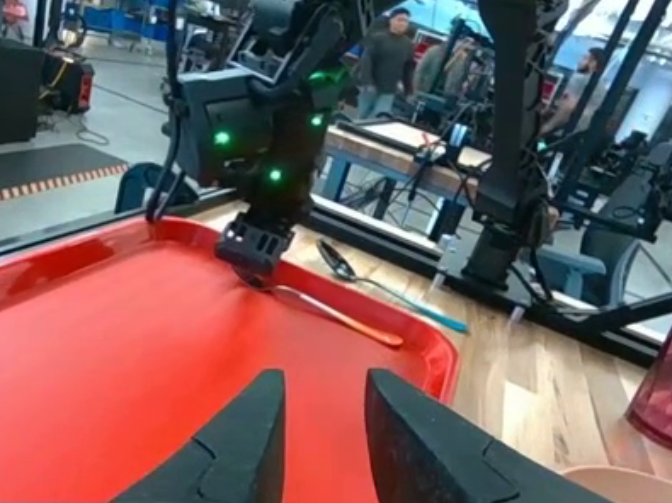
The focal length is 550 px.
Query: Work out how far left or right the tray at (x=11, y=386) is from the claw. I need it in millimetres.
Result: 180 mm left
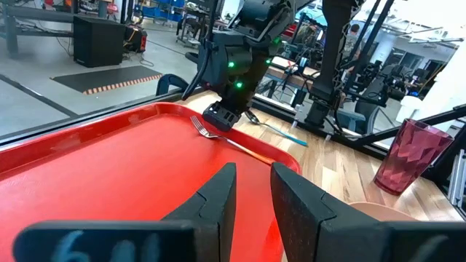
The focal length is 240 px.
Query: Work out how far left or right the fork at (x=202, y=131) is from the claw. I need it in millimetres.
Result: 82 mm left
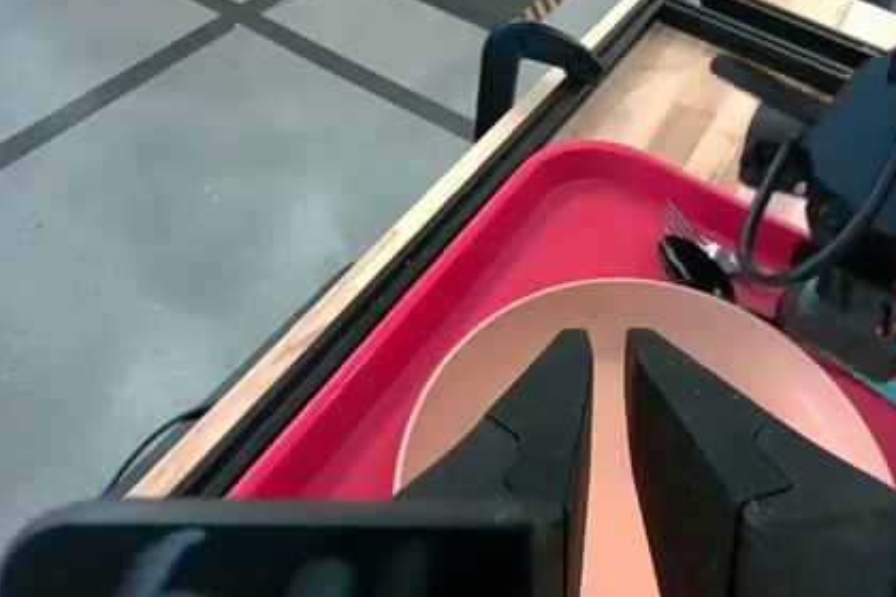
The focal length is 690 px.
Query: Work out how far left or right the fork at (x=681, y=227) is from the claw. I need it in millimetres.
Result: 81 mm right
